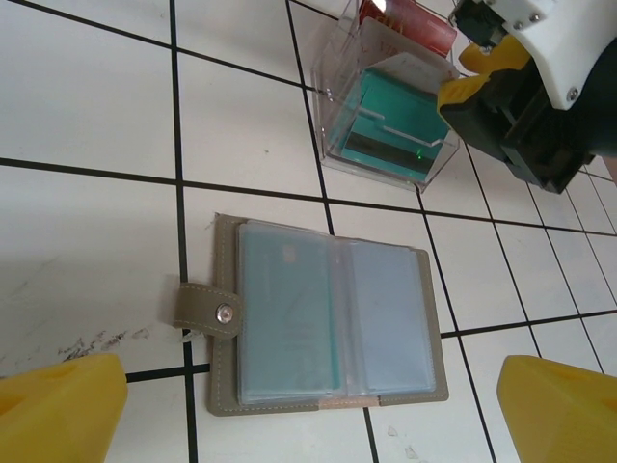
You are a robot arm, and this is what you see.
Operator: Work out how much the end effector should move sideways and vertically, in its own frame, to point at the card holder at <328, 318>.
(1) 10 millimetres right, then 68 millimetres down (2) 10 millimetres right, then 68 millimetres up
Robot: (1) 10 millimetres right, then 68 millimetres down
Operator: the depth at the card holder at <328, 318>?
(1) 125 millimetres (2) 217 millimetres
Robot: (2) 217 millimetres
